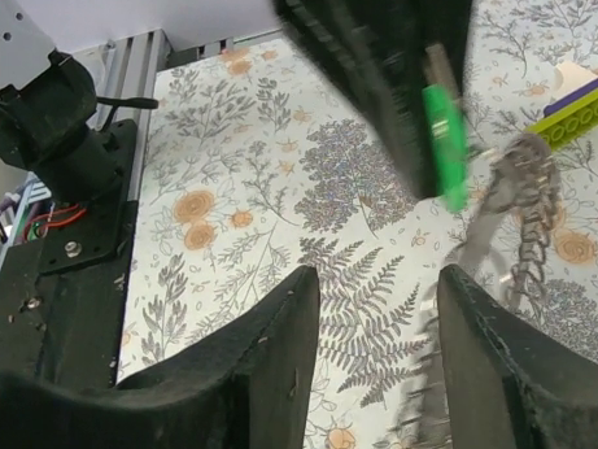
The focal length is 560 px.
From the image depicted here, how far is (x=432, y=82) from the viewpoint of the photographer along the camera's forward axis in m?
0.15

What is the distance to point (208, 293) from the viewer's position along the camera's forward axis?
45.9cm

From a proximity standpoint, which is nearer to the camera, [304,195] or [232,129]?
[304,195]

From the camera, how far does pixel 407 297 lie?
402 mm

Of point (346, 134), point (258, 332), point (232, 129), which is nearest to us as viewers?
point (258, 332)

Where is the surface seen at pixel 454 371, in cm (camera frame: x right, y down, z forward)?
(3.2, 3.0, 11.2)

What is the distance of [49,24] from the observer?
2.565 feet

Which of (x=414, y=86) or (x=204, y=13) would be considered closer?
(x=414, y=86)

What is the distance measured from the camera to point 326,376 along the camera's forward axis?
15.04 inches

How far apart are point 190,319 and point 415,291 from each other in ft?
0.57

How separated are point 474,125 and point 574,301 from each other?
202 millimetres

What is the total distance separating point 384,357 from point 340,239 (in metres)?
0.11

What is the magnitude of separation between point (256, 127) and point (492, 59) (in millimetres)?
255

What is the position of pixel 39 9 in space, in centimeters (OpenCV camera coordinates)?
(-33.1, -27.8, 76.7)

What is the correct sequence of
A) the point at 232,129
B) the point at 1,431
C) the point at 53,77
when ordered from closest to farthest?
the point at 1,431, the point at 53,77, the point at 232,129

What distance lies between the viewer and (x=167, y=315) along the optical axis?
457 millimetres

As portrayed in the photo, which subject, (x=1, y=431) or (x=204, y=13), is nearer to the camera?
(x=1, y=431)

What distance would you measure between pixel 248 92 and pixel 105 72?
0.738 ft

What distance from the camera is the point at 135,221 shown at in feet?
1.79

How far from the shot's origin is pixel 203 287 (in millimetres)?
465

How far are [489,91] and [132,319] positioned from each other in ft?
1.24

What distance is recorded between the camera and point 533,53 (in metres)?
0.54

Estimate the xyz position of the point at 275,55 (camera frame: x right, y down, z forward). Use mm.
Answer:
(-26, -202, 673)
